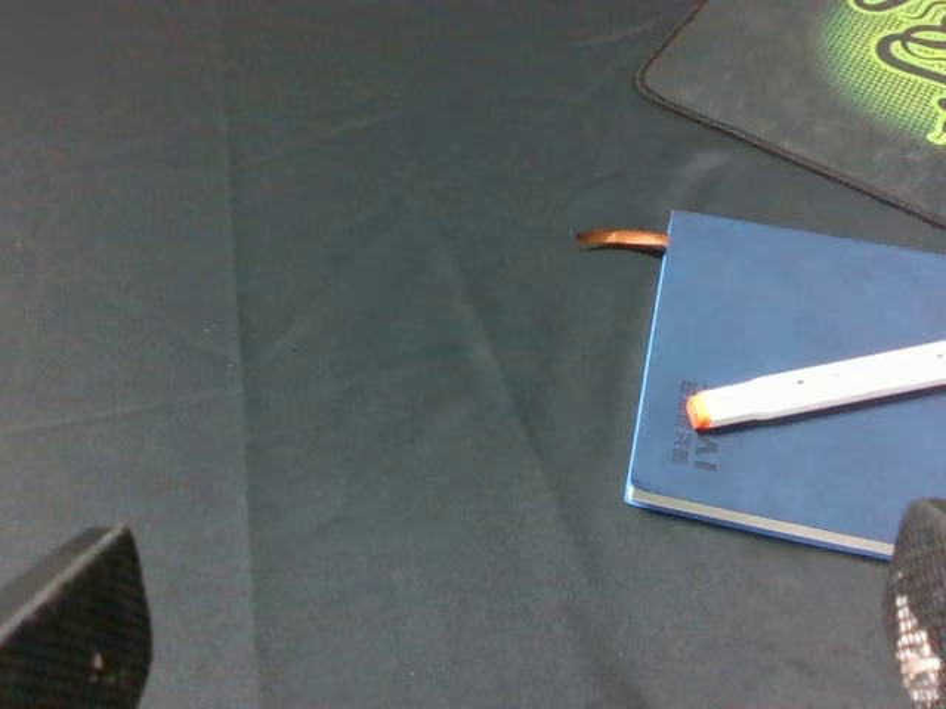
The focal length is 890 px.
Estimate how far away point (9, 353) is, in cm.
40.8
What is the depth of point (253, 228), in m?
0.449
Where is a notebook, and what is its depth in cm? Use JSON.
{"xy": [798, 296], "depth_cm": 40.8}
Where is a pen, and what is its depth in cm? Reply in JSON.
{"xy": [828, 386], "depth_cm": 37.1}
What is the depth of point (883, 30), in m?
0.526
